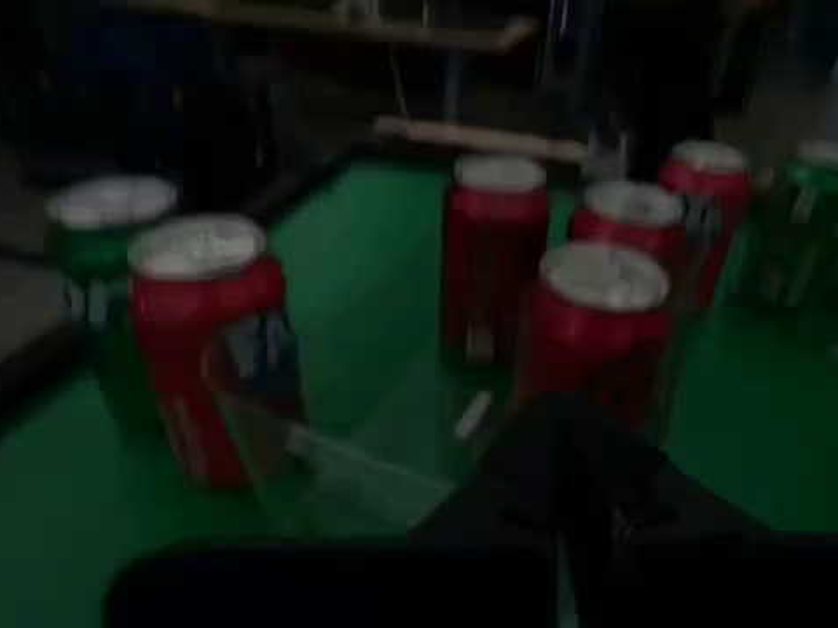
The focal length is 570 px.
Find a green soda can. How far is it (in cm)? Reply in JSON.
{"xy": [103, 208], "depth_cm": 26.4}
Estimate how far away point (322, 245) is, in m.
0.52
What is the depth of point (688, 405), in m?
0.37
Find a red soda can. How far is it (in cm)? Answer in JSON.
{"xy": [208, 316], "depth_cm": 23.0}
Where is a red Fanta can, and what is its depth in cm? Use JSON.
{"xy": [627, 215], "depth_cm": 29.7}
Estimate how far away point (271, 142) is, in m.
2.44
